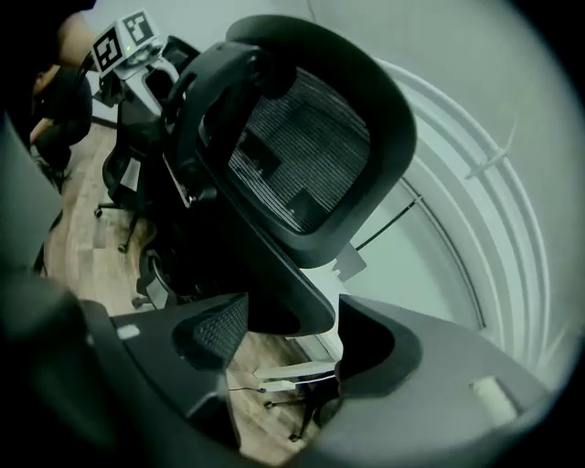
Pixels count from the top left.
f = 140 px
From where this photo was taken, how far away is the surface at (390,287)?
about 105.3 centimetres
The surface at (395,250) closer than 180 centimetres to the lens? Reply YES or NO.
YES
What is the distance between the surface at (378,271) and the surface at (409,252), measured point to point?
about 32.2 centimetres
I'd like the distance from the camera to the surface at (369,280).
about 113.7 centimetres
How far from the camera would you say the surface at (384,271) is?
about 108.7 centimetres
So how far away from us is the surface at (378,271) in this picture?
about 110.7 centimetres
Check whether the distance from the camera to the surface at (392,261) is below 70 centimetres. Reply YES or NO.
NO
